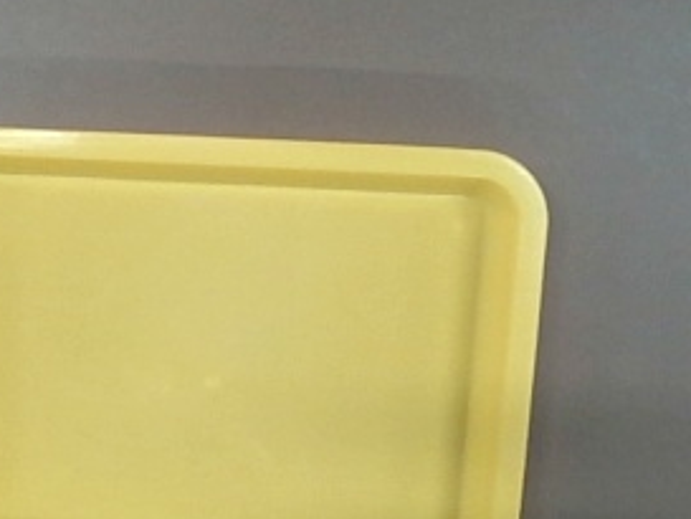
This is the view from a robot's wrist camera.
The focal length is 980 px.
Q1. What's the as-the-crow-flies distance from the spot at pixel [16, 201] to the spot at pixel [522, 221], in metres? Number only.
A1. 0.267

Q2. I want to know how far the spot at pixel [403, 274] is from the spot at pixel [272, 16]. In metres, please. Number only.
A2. 0.155

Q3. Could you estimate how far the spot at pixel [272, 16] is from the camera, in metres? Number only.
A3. 0.525

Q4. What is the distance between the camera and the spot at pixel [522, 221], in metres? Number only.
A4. 0.528

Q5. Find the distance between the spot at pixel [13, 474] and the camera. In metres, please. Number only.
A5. 0.527

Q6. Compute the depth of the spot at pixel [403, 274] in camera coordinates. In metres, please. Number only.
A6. 0.547

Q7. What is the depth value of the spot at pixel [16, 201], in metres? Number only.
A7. 0.513

